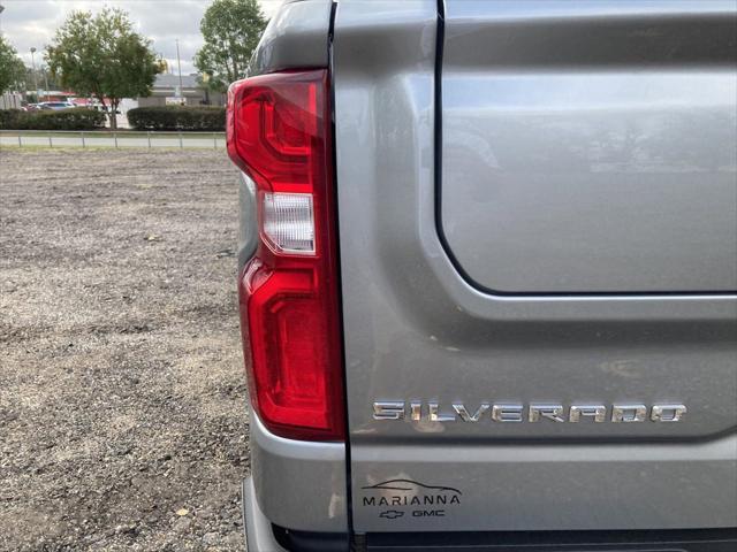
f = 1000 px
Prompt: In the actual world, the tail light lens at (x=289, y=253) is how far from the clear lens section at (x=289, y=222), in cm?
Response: approx. 3.9 cm

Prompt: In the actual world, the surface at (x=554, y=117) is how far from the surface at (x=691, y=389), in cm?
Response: approx. 38.2 cm

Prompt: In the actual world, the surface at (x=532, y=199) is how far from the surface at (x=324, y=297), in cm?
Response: approx. 28.8 cm

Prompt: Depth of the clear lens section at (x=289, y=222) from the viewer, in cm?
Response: approx. 125.3 cm

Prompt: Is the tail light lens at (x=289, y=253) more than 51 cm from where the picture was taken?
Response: yep

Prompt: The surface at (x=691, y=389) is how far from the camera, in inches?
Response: approx. 49.4 in

